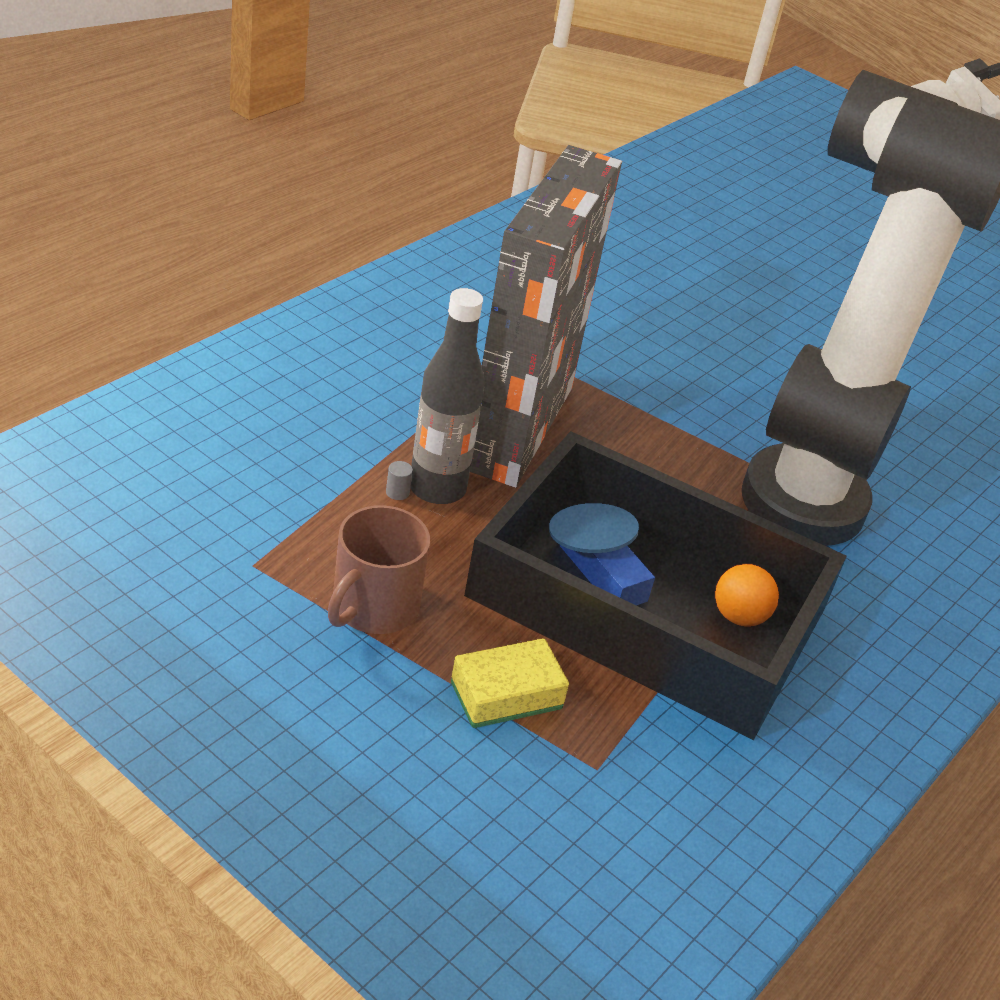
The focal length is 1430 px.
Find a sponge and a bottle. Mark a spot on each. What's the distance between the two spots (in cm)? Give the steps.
Sponge: at (509, 682), depth ≈ 124.2 cm
Bottle: at (450, 406), depth ≈ 137.3 cm
Offset in the image plane ≈ 25.4 cm
Depth offset = 137.3 - 124.2 = 13.1 cm
Straight-line distance = sqrt(offset in the image plane^2 + depth offset^2) = sqrt(25.4^2 + 13.1^2) = 28.6 cm
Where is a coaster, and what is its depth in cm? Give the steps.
Position in the image: (593, 528)
Opposite edges: (549, 528), (638, 528)
Span in the image = 638 - 549 = 89 px
Physical span ≈ 8.6 cm
Distance from the camera = focal length * physical span / span in the image = 1430 * 8.6 / 89 = 138.2 cm
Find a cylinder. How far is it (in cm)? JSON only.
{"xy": [399, 480], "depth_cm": 143.3}
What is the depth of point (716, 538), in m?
1.420
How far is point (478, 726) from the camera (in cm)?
124.3
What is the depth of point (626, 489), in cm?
144.2
